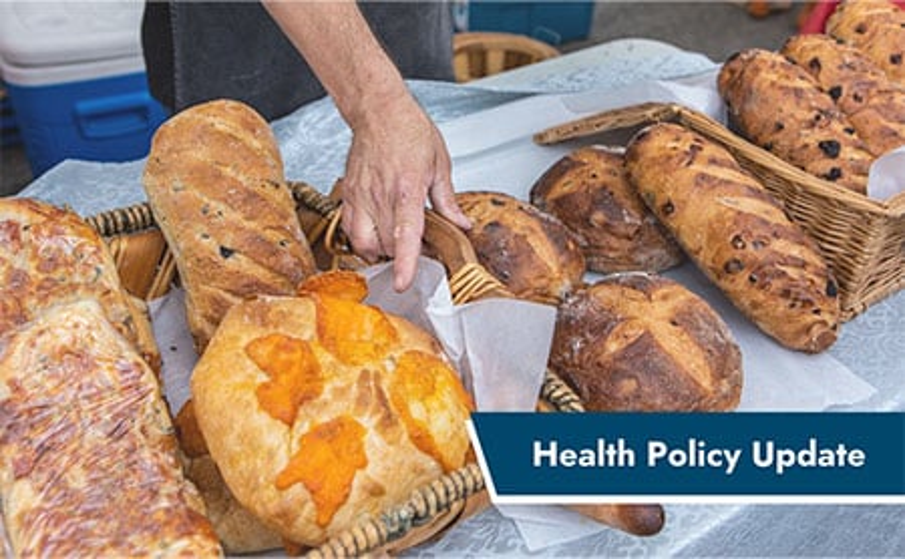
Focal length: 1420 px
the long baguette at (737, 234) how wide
Roughly 0.3 ft.
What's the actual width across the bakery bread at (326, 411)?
That'd be about 0.7 ft.
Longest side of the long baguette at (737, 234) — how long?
0.9 ft or so.
